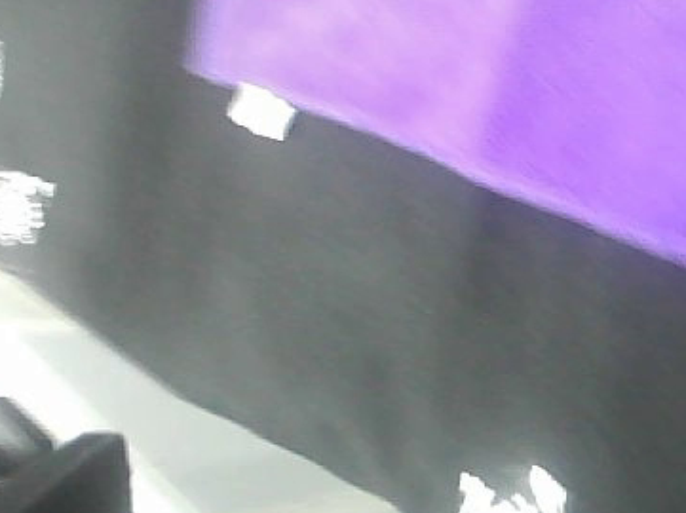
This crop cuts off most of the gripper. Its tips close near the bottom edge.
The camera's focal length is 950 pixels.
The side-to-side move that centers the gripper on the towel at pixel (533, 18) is 0.026 metres right.
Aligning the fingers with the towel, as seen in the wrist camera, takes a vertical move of 0.028 metres up.
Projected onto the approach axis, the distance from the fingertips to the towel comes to 0.248 metres.
